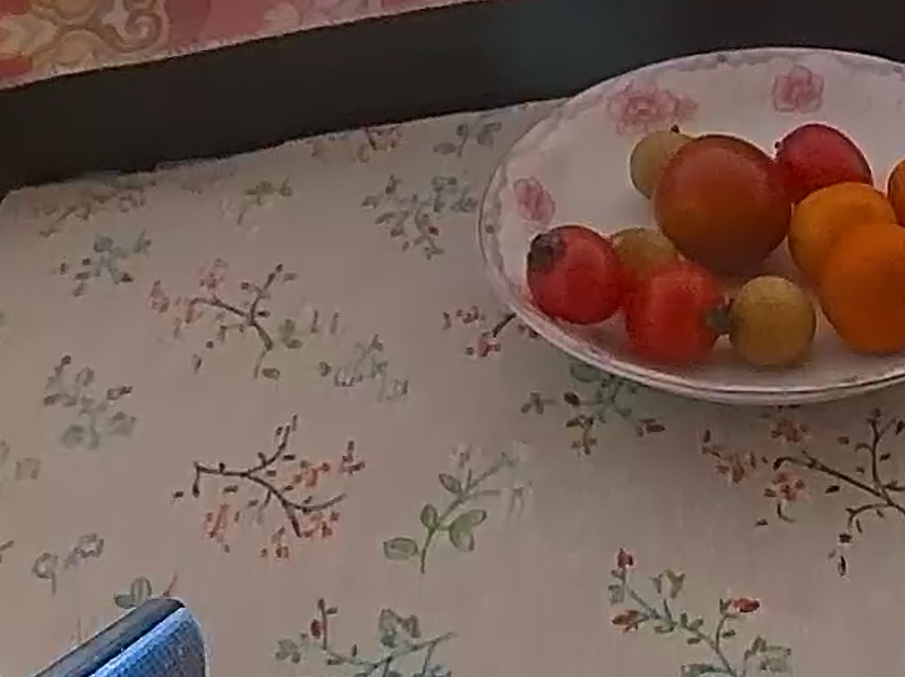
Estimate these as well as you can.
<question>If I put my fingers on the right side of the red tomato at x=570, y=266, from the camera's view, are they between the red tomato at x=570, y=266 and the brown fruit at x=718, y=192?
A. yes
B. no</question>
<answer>A</answer>
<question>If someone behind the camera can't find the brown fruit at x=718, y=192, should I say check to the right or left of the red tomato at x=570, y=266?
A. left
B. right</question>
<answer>B</answer>
